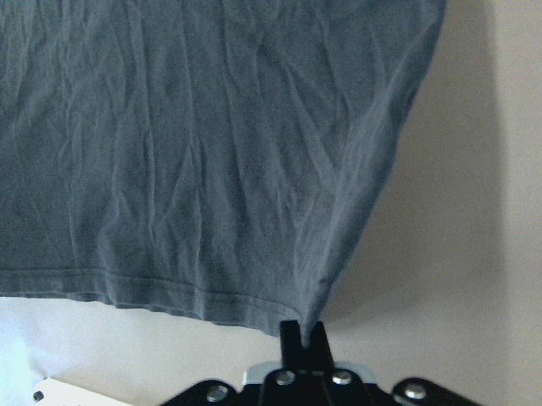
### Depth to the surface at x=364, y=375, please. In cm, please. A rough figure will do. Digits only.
11

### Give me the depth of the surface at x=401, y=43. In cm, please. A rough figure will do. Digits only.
18

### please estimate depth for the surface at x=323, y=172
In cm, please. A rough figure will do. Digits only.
21

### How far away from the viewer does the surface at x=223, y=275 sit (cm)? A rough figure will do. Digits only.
25

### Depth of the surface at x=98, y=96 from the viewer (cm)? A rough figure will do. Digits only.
28

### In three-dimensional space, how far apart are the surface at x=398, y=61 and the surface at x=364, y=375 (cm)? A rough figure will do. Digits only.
14

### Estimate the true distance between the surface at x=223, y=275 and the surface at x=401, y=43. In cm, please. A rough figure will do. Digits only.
16

